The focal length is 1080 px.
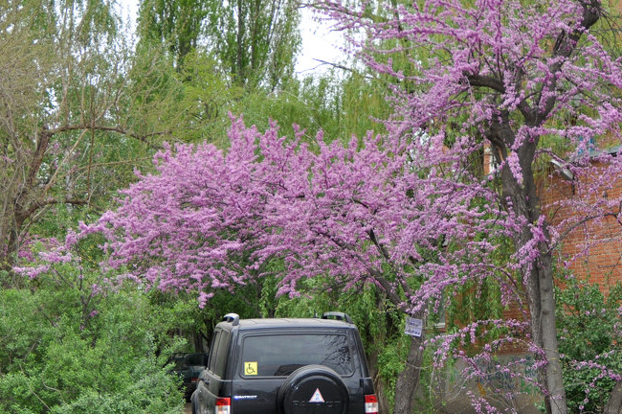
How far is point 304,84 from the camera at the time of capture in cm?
2556

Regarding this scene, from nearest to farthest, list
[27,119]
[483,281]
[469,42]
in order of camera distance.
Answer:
1. [469,42]
2. [483,281]
3. [27,119]

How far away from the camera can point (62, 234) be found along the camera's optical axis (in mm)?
20126

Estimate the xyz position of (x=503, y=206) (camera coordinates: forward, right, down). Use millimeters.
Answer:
(12580, 2233, -7)

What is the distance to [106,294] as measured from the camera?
12373mm

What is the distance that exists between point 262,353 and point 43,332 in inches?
95.8

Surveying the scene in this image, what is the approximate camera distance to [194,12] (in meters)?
39.4

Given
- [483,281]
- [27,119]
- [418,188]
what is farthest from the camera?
[27,119]

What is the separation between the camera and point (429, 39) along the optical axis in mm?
12440

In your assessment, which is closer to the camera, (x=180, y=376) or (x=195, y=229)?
(x=180, y=376)

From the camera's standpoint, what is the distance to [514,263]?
40.9ft

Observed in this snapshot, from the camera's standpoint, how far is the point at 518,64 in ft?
38.1

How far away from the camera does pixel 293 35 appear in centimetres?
3844

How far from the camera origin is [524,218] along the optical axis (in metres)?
11.3

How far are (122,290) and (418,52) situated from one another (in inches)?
252

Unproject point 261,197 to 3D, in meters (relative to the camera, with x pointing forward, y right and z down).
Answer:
(15.88, -0.72, -0.13)

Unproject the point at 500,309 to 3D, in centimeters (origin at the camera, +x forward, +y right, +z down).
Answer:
(1713, 299, 160)

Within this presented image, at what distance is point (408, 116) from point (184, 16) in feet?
88.9

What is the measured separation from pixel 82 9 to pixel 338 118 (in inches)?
254

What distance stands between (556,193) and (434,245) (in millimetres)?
7525

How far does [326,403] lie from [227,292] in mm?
11628

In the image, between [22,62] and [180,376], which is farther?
[22,62]

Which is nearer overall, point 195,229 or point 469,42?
point 469,42
